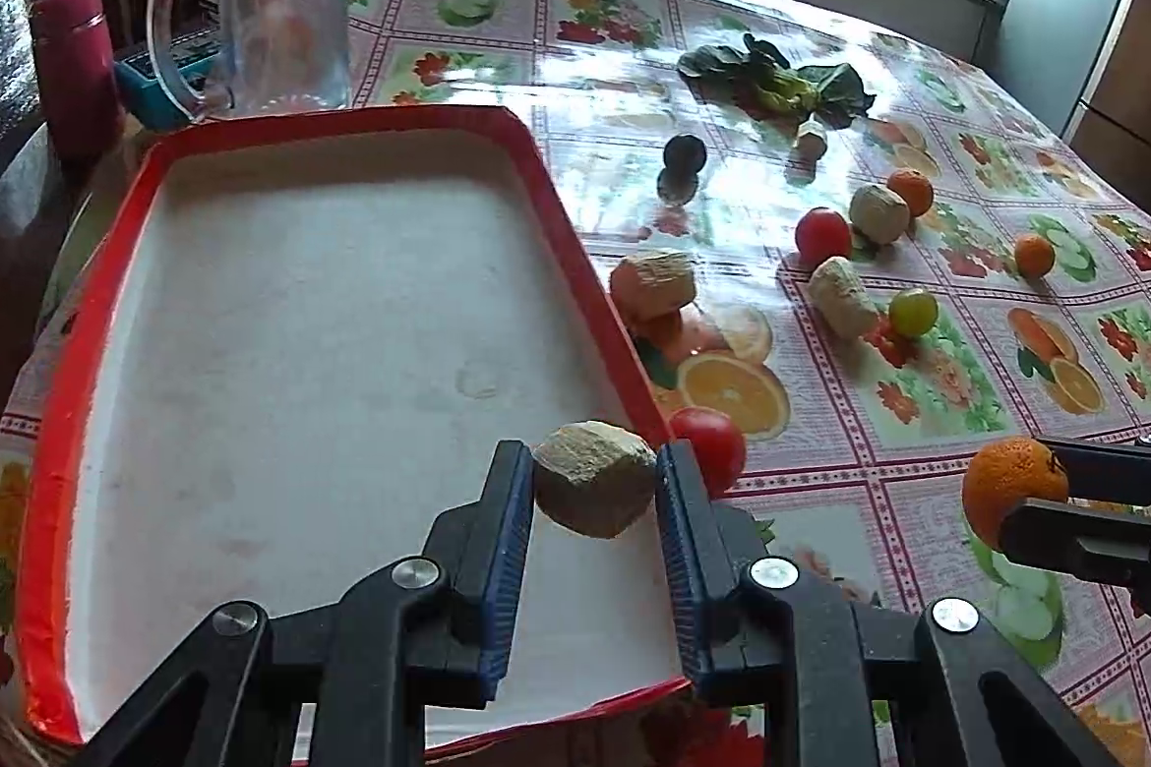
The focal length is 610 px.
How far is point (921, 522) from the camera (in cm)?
20.6
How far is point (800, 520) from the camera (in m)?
0.201
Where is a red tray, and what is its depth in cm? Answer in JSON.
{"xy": [87, 345], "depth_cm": 17.6}
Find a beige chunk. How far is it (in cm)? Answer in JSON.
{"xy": [595, 478], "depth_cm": 11.9}
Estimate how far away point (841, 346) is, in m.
0.275
